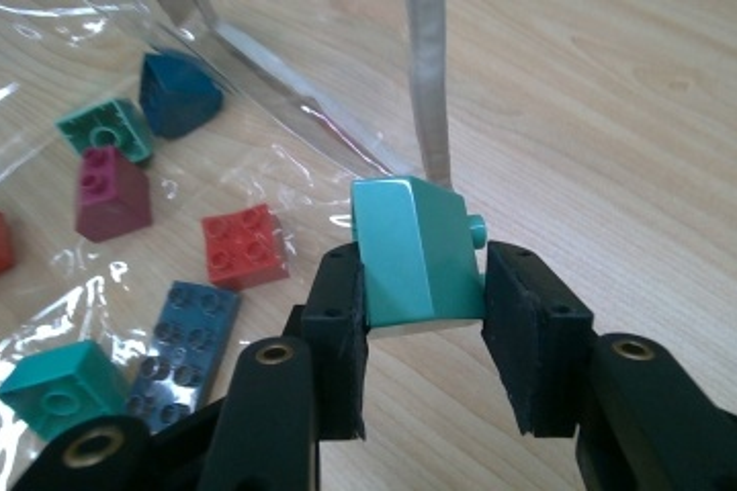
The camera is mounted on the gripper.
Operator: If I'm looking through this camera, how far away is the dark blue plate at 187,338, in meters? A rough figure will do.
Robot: 0.19 meters
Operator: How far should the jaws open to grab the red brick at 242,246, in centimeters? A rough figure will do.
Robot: 4 centimeters
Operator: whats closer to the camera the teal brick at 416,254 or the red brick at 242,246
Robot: the teal brick
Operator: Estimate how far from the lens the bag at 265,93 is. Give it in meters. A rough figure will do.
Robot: 0.25 meters
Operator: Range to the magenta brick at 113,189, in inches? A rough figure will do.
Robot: 8 inches
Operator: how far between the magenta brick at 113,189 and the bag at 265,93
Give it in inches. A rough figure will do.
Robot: 4 inches
